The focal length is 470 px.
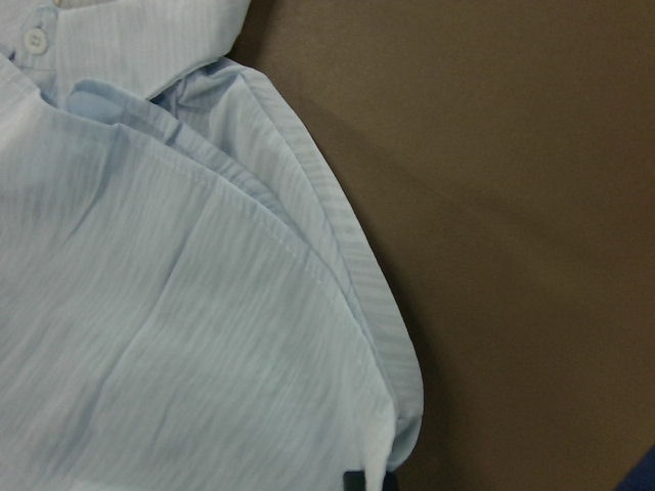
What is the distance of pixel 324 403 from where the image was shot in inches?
7.00

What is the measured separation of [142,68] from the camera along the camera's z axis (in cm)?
21.0

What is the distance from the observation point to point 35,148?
0.707 ft

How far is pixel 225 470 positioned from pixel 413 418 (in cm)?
8.1

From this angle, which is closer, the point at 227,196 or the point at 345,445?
the point at 345,445

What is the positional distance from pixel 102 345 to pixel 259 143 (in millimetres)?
111

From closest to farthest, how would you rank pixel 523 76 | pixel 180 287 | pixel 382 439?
pixel 382 439 → pixel 523 76 → pixel 180 287

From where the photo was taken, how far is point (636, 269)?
0.165 meters

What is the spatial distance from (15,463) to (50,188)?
125mm

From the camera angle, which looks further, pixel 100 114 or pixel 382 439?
pixel 100 114

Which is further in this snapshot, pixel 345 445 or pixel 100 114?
pixel 100 114

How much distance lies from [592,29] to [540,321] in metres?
0.108

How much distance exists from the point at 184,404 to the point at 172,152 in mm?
104

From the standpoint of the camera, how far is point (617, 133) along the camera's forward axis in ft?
0.549

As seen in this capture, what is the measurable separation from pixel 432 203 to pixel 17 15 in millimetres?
227

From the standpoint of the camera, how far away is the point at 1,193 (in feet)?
0.734

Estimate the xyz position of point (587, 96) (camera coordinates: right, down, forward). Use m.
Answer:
(0.093, -0.053, 0.170)

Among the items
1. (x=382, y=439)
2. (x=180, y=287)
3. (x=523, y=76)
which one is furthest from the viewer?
(x=180, y=287)

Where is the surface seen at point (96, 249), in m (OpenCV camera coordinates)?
(-0.103, 0.002, 0.211)

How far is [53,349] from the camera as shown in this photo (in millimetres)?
214

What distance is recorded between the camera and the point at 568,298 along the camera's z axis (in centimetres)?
17.0

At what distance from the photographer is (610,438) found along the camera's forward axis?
0.543 feet

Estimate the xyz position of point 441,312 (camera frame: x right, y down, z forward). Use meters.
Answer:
(0.043, 0.026, 0.181)
